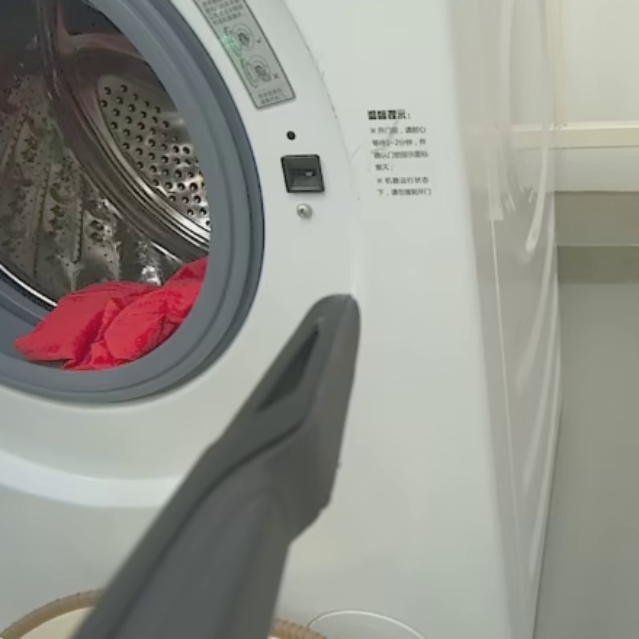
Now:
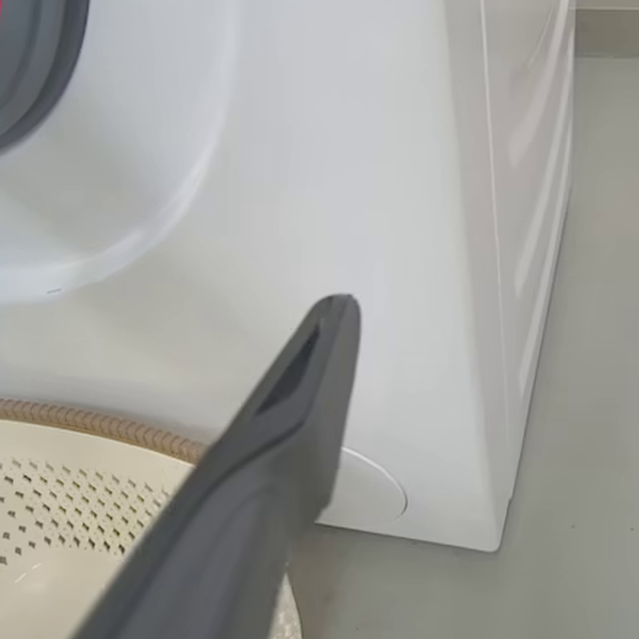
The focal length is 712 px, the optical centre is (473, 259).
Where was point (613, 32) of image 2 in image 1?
[589, 262]
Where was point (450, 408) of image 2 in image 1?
[481, 579]
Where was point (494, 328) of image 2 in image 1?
[511, 514]
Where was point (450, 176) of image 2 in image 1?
[482, 406]
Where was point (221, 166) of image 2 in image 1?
hidden
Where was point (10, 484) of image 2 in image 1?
out of view
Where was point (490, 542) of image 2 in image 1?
out of view
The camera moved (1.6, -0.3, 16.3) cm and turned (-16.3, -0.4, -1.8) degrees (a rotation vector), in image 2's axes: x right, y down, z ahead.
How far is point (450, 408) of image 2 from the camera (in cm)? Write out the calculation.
In image 1: (481, 579)
Lens distortion: small
Without the rotation = (481, 579) rotated by (16.3, 0.4, 1.8) degrees = (479, 358)
Disparity in y = 358 − 408 = -50 px
Pixels from centre = 358 − 259 = 99 px
Depth = (focal length × move down − pixels from centre × move ahead) ÷ disparity = (712 × (-0.3) − 99 × 16.3) ÷ (-50) = (-213.6 − 1613.7) ÷ (-50) = -1827.3 ÷ (-50) = 36.5 cm
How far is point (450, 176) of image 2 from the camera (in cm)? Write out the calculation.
In image 1: (482, 406)
Lens distortion: small
Without the rotation = (482, 406) rotated by (16.3, 0.4, 1.8) degrees = (485, 202)
Disparity in x = 485 − 450 = 35 px
Pixels from centre = 485 − 473 = 12 px
Depth = (focal length × move right − pixels from centre × move ahead) ÷ disparity = (712 × 1.6 − 12 × 16.3) ÷ 35 = (1139.2 − 195.6) ÷ 35 = 943.6 ÷ 35 = 27.0 cm
